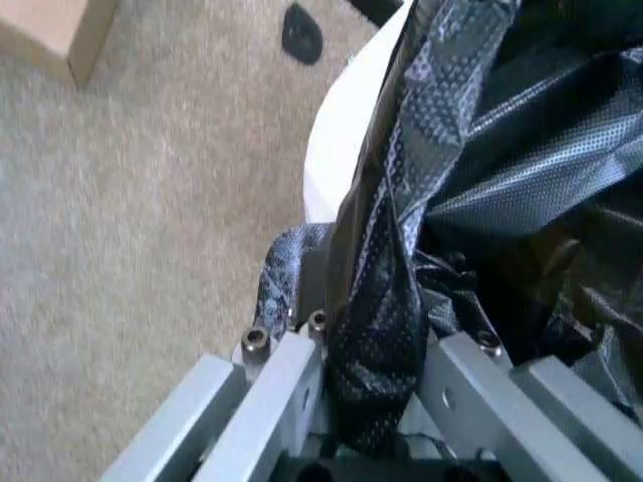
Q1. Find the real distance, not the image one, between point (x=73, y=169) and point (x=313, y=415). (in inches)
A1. 13.9 in

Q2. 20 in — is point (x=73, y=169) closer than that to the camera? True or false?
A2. True

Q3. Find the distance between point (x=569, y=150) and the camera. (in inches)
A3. 4.2 in

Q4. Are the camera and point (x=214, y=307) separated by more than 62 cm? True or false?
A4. False

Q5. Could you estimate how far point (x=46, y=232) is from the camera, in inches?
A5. 12.3 in

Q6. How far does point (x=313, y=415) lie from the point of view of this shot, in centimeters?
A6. 8.9 cm

